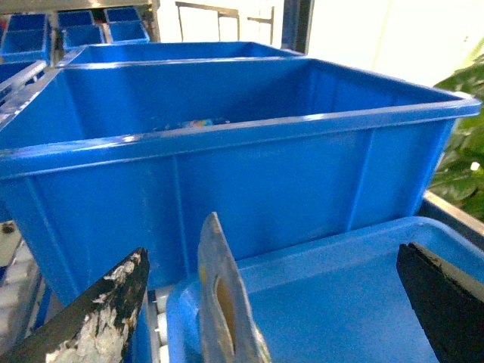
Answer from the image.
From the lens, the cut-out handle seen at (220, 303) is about 17.0 cm away.
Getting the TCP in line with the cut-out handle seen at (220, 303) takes 2.5 cm left and 7.2 cm down.
